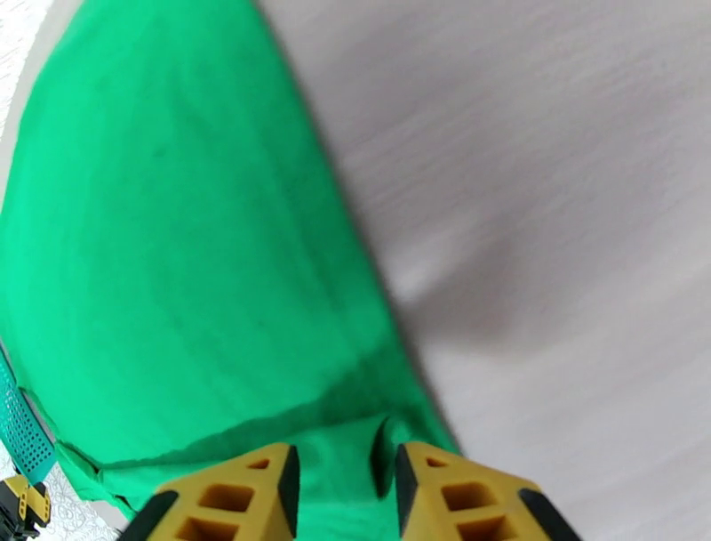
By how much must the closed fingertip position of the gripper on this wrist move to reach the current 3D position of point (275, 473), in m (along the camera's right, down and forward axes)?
(-0.019, -0.006, -0.018)

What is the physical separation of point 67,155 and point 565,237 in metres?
0.230

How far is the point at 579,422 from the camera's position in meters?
0.098

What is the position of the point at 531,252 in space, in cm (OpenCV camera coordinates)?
(4.6, -0.6, 9.0)

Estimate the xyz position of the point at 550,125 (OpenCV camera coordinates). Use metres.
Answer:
(0.048, -0.037, 0.077)

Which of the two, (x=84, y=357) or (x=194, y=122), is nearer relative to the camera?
(x=194, y=122)

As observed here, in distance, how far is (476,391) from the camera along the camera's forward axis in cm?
10.8

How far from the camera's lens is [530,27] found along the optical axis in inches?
2.74

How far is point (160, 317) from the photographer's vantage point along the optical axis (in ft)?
0.497

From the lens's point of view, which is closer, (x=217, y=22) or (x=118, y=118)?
(x=217, y=22)

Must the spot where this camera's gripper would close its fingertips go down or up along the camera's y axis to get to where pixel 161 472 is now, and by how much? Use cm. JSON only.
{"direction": "down", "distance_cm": 9.5}

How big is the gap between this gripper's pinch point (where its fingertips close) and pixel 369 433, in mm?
36

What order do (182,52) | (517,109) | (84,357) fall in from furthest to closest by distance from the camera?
(84,357)
(182,52)
(517,109)

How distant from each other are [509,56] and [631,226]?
0.177 feet

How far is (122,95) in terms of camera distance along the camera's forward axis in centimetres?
12.2

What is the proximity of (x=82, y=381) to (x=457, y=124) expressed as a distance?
30.8cm

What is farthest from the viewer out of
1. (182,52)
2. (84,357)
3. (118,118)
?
(84,357)

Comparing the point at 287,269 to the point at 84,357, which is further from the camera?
the point at 84,357

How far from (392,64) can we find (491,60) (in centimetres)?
2.6

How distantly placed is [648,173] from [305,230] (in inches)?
3.97

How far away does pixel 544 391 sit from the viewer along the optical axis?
0.100 m

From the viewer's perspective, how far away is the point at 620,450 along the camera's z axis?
9.5cm

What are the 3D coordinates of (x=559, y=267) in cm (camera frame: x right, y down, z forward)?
(5.4, -0.2, 8.8)

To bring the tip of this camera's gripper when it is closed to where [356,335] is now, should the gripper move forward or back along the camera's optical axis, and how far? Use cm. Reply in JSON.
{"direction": "forward", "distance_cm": 2.6}

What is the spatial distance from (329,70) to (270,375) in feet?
0.351

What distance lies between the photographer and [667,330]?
7.9cm

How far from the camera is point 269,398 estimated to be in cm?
14.0
